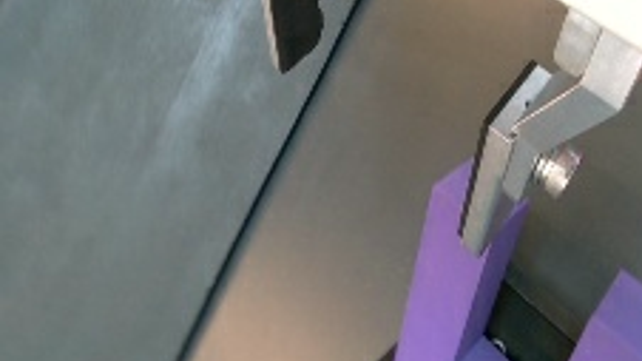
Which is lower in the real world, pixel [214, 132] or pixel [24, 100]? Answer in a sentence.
It's pixel [214, 132].
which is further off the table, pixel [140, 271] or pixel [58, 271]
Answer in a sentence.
It's pixel [58, 271].
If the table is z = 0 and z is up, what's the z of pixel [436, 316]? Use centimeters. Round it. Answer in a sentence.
It's 6 centimeters up.
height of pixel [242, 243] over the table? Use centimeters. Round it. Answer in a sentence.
It's 0 centimeters up.
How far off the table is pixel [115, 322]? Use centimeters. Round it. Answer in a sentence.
Its height is 4 centimeters.
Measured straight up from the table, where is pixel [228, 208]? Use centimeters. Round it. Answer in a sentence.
Its height is 2 centimeters.
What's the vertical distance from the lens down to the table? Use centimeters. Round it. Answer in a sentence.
The camera is at 26 centimeters.
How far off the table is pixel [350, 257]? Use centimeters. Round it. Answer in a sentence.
Its height is 0 centimeters.
